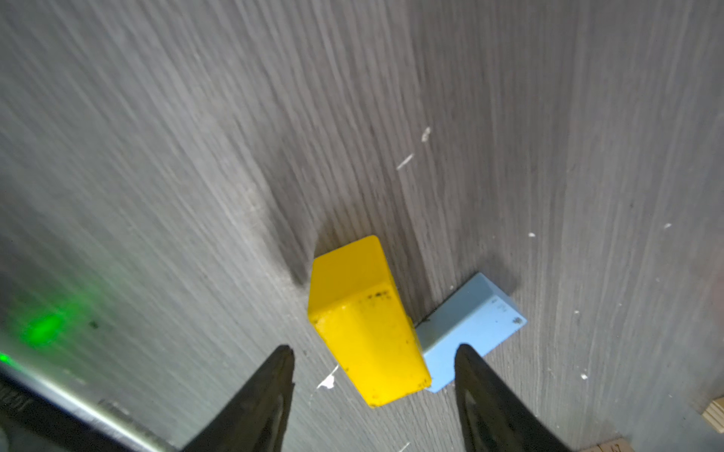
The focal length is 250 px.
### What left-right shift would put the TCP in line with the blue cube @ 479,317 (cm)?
right by 4.9

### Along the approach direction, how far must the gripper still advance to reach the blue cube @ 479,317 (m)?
0.019

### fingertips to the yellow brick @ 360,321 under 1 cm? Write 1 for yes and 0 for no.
0

